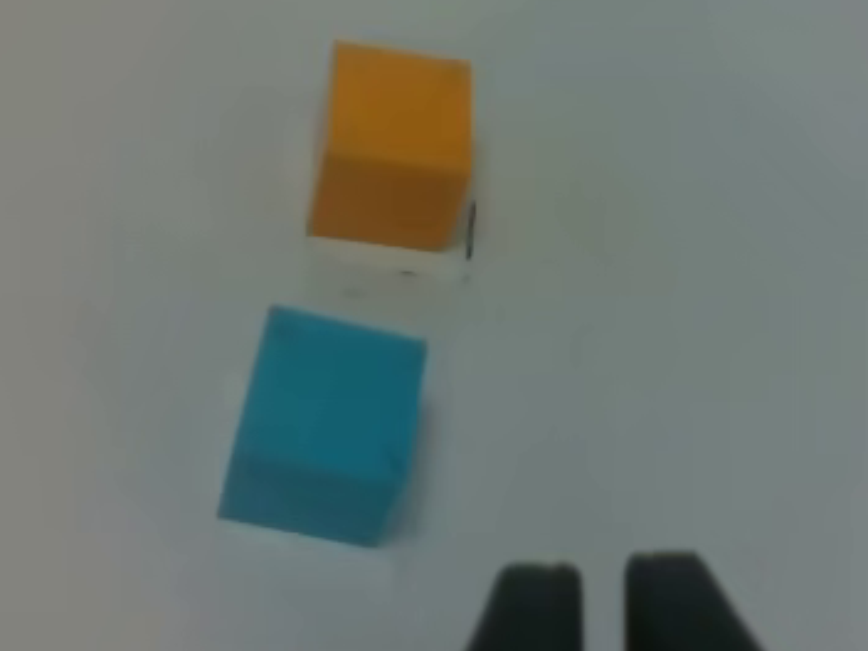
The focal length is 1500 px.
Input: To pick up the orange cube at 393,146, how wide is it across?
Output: 1.6 in
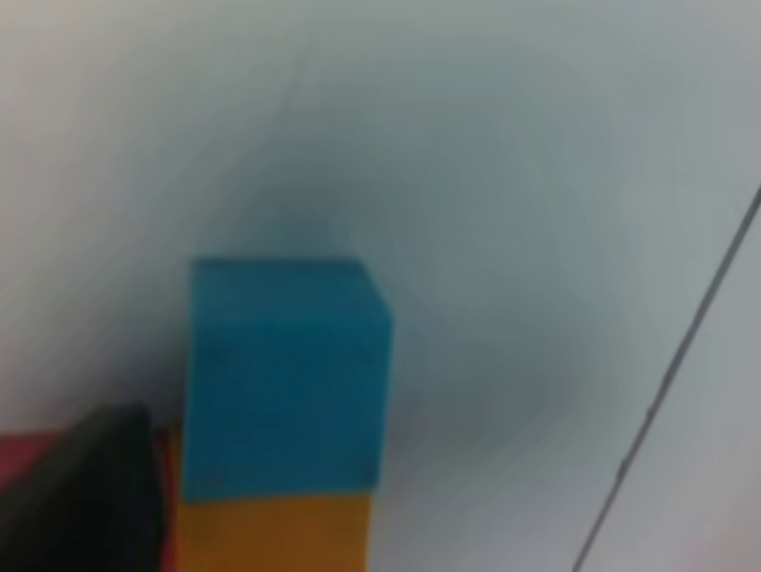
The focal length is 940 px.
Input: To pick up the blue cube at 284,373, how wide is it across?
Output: 1.4 in
